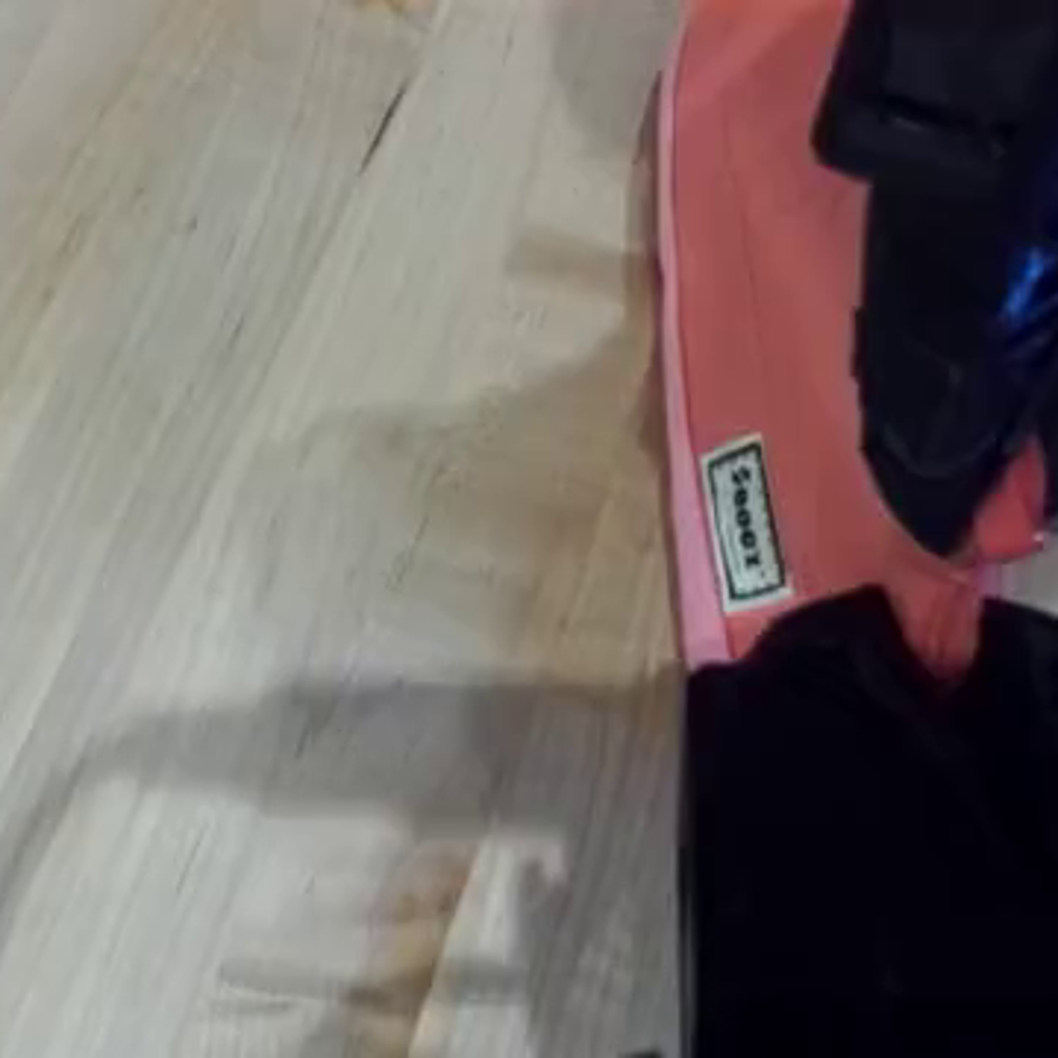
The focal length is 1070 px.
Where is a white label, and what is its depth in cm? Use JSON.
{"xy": [739, 521], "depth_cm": 21.1}
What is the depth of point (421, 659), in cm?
26.1
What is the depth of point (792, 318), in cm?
20.4
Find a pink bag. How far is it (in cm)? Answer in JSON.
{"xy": [753, 383], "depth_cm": 20.9}
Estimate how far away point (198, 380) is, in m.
0.27
